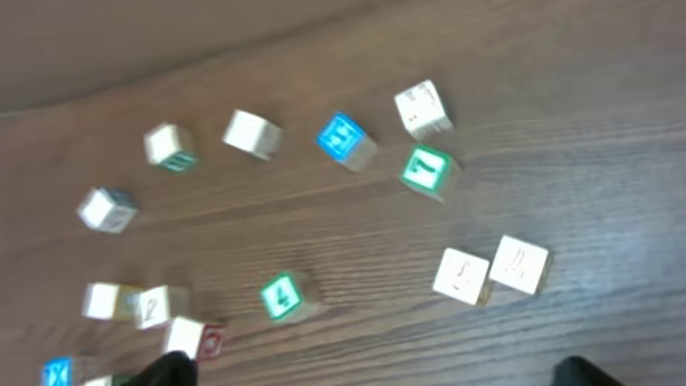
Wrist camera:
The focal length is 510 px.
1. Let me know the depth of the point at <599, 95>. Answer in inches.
Approx. 13.2 inches
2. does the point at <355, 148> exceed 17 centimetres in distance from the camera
Yes
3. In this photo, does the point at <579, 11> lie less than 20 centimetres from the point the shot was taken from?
No
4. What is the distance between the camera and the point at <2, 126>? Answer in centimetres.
Approx. 65.5 centimetres
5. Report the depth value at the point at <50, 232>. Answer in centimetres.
Approx. 56.5 centimetres
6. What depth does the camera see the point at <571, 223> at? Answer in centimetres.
Approx. 32.5 centimetres
